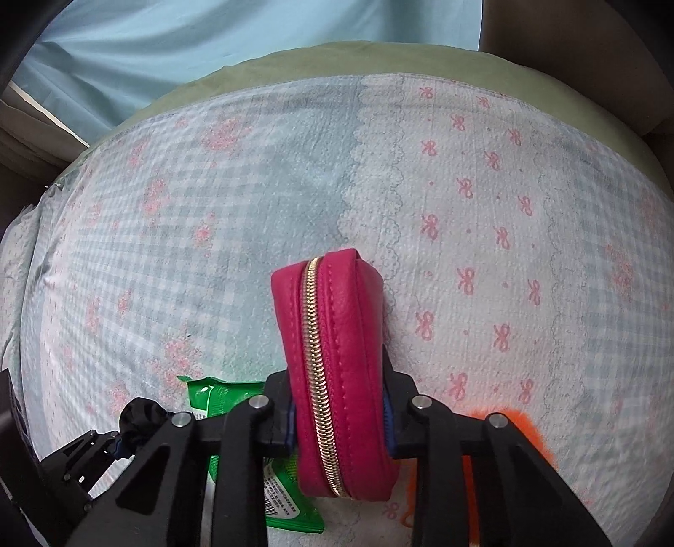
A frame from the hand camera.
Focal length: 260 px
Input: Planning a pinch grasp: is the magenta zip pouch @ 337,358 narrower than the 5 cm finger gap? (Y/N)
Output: Y.
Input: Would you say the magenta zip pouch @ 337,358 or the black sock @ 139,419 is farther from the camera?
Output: The black sock.
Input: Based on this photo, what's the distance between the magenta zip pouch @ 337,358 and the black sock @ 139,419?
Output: 6.8 in.
